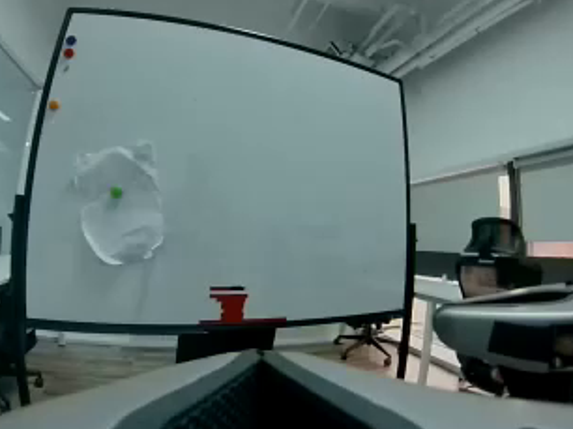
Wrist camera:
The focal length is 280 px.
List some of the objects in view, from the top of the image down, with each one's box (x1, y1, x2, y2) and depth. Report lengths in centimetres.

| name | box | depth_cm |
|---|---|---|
| whiteboard | [22, 9, 408, 332] | 81.9 |
| crumpled white paper | [73, 141, 165, 266] | 67.4 |
| window blind | [410, 169, 504, 253] | 262.6 |
| black office chair | [457, 217, 541, 395] | 117.0 |
| white desk | [414, 275, 463, 386] | 187.2 |
| red plastic object | [210, 292, 249, 324] | 74.5 |
| black office chair | [333, 320, 393, 367] | 266.7 |

